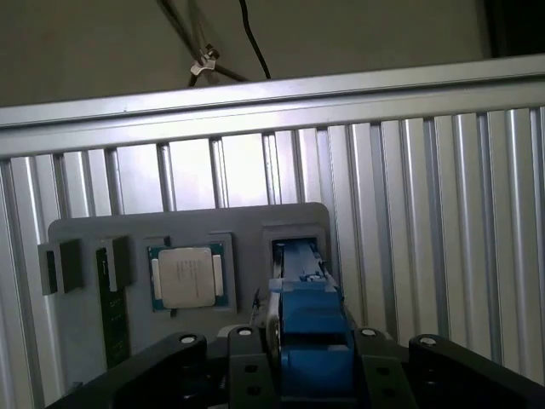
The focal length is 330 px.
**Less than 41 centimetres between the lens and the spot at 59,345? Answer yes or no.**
yes

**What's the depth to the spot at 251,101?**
~24.5 centimetres

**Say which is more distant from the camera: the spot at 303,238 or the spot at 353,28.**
the spot at 353,28

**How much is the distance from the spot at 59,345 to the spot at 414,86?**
~33.2 centimetres

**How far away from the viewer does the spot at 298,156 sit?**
~24.9 centimetres

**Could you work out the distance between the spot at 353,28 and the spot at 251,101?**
~93.8 centimetres

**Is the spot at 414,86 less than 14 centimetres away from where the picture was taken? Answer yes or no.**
no

